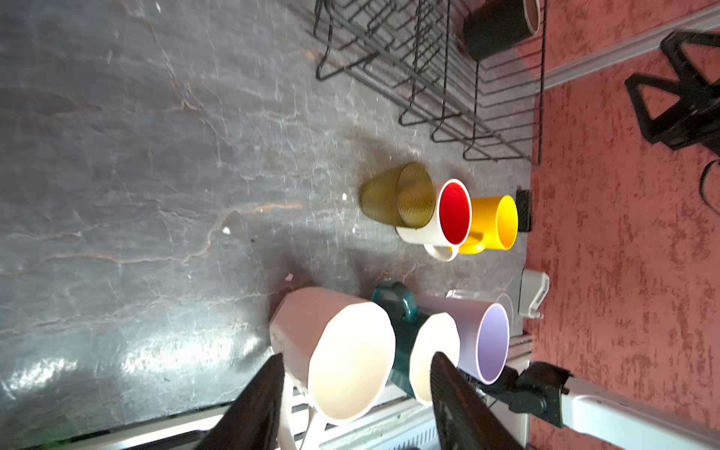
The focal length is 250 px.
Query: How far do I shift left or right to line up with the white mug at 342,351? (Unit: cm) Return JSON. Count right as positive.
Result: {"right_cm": -1}
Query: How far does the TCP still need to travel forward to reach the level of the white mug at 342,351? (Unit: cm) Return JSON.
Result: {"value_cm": 9}
